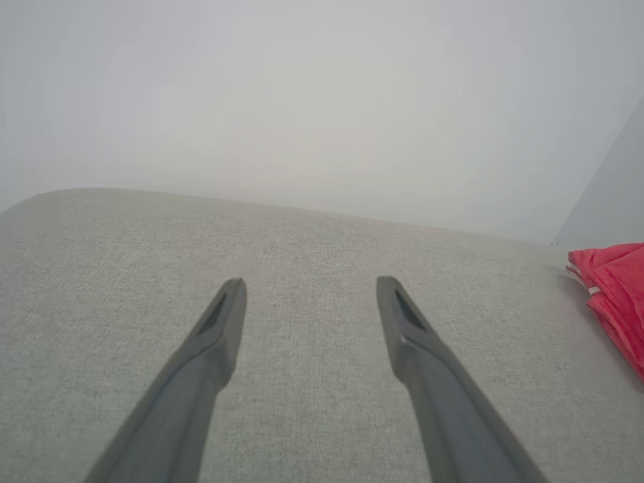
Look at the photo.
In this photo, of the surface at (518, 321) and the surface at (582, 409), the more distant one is the surface at (518, 321).
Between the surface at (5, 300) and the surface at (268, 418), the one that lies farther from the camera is the surface at (5, 300).
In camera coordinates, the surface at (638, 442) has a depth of 211mm.
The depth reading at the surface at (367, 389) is 216mm.
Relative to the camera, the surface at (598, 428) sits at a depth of 215mm.
